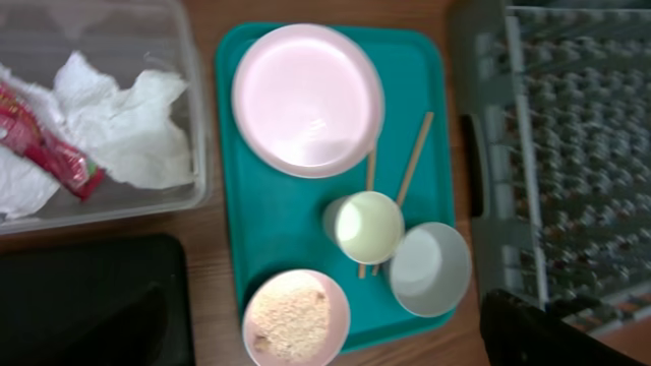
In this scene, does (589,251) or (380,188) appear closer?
(380,188)

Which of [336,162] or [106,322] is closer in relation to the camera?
[106,322]

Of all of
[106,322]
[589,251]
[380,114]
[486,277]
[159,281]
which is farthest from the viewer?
[589,251]

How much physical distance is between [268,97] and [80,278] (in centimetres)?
27.8

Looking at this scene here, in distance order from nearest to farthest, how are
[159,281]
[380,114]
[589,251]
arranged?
[159,281], [380,114], [589,251]

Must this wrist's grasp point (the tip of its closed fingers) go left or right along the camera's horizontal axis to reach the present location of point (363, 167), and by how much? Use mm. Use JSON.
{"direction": "right", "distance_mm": 50}

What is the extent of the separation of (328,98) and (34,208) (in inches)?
12.73

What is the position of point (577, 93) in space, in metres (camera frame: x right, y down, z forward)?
(0.410, -0.149, 0.535)

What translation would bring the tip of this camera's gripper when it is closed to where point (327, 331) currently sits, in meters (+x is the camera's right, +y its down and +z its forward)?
(0.001, 0.142, 0.296)

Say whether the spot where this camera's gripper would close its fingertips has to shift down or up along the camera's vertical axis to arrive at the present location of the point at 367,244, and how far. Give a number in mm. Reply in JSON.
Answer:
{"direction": "down", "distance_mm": 34}

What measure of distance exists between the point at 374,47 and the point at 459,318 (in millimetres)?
410

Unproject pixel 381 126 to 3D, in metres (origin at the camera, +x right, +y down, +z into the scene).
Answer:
(0.074, -0.077, 0.445)

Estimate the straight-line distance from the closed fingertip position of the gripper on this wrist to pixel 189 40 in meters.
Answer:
0.267

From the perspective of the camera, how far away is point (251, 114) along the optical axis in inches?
15.16

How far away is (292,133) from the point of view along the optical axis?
1.326ft

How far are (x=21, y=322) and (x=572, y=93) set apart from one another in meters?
0.783

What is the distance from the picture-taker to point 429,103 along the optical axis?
0.469 metres

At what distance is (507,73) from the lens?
40.9cm

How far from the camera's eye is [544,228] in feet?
1.706

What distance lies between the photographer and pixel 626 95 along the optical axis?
56.9 cm

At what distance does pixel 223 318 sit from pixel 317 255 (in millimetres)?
133

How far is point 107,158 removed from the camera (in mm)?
331

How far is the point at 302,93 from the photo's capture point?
1.336 ft

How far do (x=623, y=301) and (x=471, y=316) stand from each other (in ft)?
0.760

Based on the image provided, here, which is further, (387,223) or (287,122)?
(287,122)

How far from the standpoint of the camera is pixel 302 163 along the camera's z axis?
40.6cm

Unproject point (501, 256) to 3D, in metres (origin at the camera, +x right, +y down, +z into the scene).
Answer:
(0.241, 0.100, 0.451)
